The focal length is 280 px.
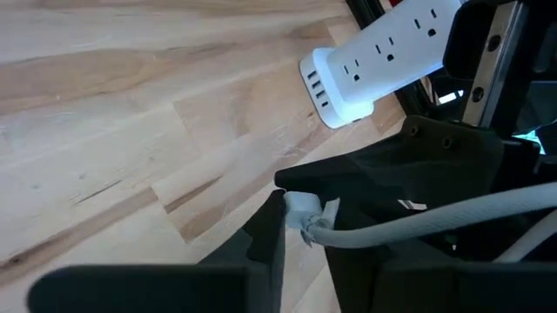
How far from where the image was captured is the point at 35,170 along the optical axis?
0.138 metres

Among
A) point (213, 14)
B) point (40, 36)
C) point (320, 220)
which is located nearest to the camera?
point (320, 220)

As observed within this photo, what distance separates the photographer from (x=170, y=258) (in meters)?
0.166

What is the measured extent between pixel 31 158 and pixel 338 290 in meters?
0.156

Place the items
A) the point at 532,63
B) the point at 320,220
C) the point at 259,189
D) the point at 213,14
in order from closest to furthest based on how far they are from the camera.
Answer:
the point at 320,220 < the point at 532,63 < the point at 259,189 < the point at 213,14

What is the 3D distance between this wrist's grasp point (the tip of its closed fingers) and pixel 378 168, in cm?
3.3

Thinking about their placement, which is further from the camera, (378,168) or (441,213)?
(378,168)

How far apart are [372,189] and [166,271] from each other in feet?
0.307

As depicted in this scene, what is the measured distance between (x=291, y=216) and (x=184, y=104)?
14.2 centimetres

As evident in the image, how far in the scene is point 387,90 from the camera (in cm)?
26.7

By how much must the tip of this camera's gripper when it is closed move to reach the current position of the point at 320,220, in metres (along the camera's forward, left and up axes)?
(-0.020, -0.003, -0.001)

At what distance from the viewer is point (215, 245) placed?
186mm

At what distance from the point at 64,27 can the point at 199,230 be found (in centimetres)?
14.7

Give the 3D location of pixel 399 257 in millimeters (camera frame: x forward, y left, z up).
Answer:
(60, -25, -21)

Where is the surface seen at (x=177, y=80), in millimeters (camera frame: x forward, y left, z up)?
(204, 74, 56)

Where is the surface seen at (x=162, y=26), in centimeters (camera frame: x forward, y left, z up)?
(20.9, 8.7, 9.8)

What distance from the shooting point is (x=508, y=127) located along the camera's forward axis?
0.385 feet

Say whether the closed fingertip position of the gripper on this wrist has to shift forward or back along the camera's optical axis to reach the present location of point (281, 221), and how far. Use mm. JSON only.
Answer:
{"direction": "back", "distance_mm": 30}

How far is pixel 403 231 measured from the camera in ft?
0.214

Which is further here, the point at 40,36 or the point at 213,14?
the point at 213,14

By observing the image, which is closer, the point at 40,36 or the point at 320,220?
the point at 320,220

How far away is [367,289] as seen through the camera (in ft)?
0.206

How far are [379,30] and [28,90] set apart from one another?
0.253m

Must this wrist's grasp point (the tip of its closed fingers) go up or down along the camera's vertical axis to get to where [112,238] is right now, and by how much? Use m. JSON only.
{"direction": "down", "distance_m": 0.025}

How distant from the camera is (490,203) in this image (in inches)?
2.43

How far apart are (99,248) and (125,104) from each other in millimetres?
86

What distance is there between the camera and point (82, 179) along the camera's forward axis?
15.0cm
